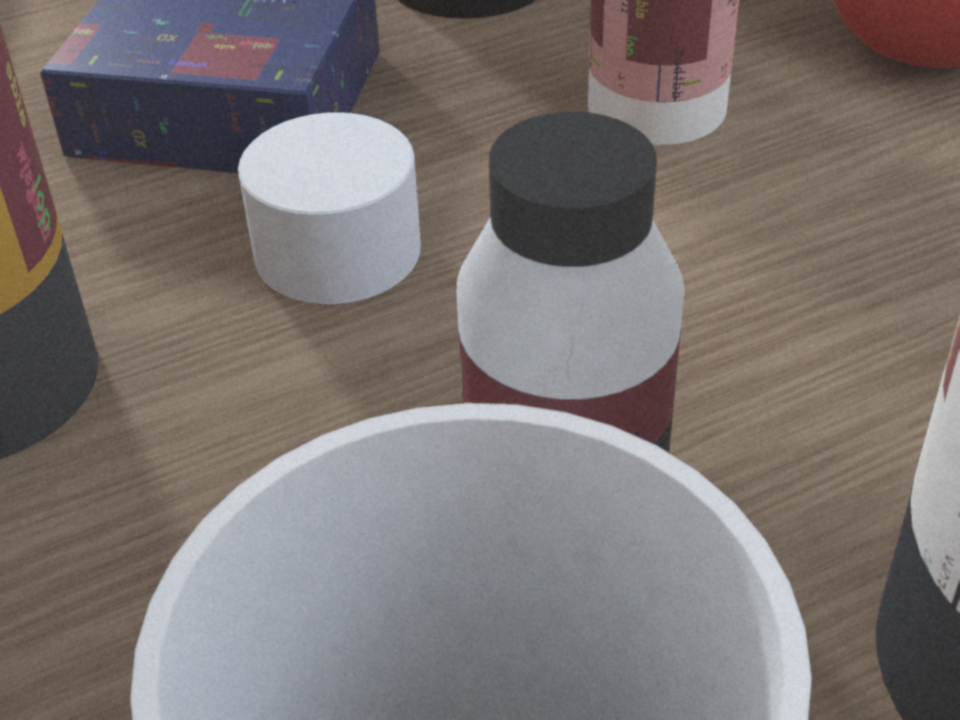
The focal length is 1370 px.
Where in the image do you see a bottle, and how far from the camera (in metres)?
(573, 279), 0.244 metres

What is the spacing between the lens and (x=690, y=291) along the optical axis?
0.365 m

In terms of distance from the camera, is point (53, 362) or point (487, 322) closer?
point (487, 322)

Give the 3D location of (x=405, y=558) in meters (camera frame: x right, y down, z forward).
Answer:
(-0.011, 0.030, 0.208)

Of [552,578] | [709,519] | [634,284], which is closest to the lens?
[709,519]

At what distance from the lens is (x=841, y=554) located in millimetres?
298

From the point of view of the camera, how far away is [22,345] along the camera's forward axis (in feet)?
1.027

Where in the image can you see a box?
(203, 76)

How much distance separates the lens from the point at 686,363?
0.344 m

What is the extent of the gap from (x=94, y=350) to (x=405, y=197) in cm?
8.8

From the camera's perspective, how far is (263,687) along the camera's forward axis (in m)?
0.202

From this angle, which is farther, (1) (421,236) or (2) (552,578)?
(1) (421,236)

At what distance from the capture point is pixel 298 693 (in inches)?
8.34

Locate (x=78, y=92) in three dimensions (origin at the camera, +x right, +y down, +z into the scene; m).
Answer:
(-0.117, -0.078, 0.401)

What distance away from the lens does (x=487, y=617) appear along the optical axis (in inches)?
8.68

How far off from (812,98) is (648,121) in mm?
59

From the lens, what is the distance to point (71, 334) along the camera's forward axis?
1.079ft

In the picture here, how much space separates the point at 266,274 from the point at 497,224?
0.135 m

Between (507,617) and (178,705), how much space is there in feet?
0.212
